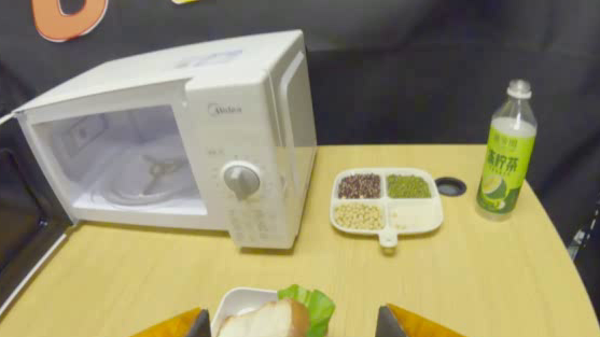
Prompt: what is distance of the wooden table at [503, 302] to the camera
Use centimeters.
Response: 31.3 centimeters

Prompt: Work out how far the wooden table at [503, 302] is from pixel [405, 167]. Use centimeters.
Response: 33.0 centimeters

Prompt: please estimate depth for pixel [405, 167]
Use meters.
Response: 0.592 meters

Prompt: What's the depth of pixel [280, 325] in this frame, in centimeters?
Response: 19.7 centimeters

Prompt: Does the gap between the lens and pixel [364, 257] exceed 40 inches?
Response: No

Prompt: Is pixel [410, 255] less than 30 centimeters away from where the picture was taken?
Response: No

